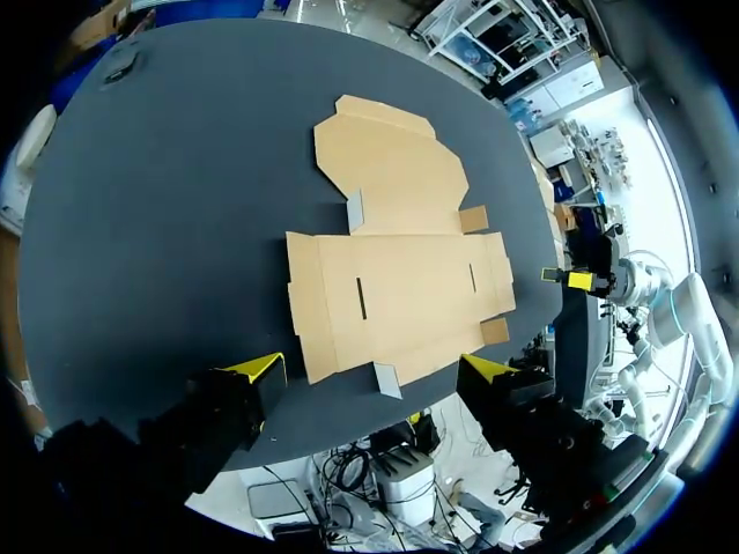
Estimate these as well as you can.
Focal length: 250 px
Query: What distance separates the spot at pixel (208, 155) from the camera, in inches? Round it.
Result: Looks like 8 inches.
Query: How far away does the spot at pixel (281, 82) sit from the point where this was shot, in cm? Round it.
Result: Roughly 24 centimetres.
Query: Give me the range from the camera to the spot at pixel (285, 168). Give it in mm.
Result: Its depth is about 233 millimetres.
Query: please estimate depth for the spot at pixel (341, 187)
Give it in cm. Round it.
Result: I'd estimate 26 centimetres.
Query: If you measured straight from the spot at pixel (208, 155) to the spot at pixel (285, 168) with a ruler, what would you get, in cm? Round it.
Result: Around 9 centimetres.
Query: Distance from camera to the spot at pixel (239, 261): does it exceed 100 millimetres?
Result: yes
